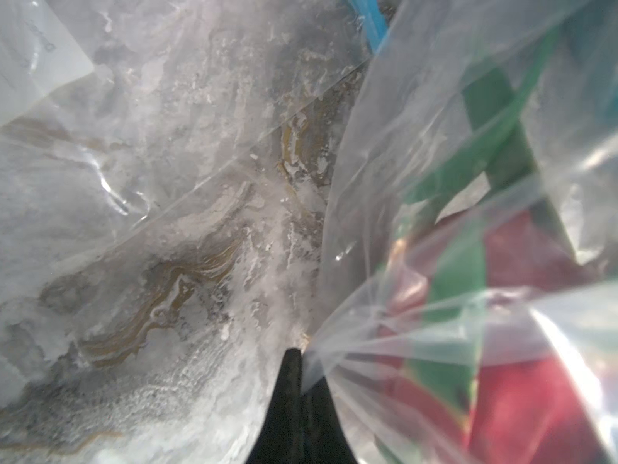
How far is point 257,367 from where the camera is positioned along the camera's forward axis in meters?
0.14

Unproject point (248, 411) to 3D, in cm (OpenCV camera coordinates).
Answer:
(-3.2, 8.7, 13.9)

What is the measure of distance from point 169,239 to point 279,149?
68 millimetres

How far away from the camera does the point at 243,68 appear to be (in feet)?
0.41

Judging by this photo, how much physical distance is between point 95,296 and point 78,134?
0.07 meters

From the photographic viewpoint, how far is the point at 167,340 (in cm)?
12.6

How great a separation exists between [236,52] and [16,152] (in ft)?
0.33

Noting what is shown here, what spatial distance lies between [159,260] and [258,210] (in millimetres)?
51

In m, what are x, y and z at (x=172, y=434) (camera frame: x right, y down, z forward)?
(-0.066, 0.092, 0.129)

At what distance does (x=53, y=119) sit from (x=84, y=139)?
0.01m

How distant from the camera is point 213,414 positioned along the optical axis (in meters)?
0.13

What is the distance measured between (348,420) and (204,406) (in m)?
0.08

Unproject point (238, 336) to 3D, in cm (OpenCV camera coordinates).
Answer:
(-3.6, 5.0, 13.5)

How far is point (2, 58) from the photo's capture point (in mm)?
99

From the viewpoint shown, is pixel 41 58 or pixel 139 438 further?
pixel 139 438

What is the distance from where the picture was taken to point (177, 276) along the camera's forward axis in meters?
0.12

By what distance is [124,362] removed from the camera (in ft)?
0.40

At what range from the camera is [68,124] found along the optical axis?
107 millimetres

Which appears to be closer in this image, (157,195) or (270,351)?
(157,195)

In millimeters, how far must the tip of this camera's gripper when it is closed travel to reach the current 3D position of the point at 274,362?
51

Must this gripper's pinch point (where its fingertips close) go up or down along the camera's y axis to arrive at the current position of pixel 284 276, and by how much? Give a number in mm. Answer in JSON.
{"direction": "up", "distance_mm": 24}

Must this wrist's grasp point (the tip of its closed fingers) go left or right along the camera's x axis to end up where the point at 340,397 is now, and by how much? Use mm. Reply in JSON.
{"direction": "right", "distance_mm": 19}

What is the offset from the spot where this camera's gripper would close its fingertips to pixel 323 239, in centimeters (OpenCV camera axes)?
(0.9, -4.3, 4.9)

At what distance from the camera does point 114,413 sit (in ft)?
0.40
